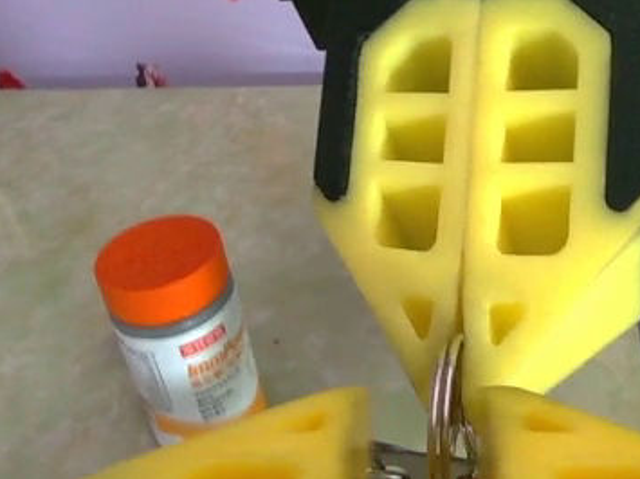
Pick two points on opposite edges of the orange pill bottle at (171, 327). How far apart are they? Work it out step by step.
Actual size ≈ 5.0 cm
Opposite edges: (119, 346), (240, 302)
Size in pixels = √((240 − 119)² + (346 − 302)²) = 129 px
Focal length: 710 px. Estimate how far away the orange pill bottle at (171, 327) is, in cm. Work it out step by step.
Distance from the camera = focal length × actual size / size in pixels = 710 × 5.0 / 129 = 27.5 cm
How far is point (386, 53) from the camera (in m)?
0.113
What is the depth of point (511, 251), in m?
0.108
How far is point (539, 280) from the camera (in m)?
0.097
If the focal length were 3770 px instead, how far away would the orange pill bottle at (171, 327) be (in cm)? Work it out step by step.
Distance from the camera = focal length × actual size / size in pixels = 3770 × 5.0 / 129 = 146.1 cm
